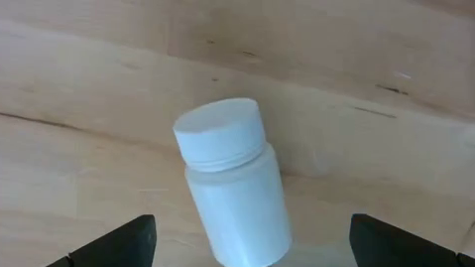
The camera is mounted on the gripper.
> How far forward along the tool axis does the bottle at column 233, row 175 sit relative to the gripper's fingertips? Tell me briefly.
Roughly 2.1 cm ahead of the tips.
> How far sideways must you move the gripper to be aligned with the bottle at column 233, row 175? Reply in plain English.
0.9 cm to the left to line up with the bottle at column 233, row 175.
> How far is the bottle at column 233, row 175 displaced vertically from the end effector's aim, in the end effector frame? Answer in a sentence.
I'd say 1.2 cm up.
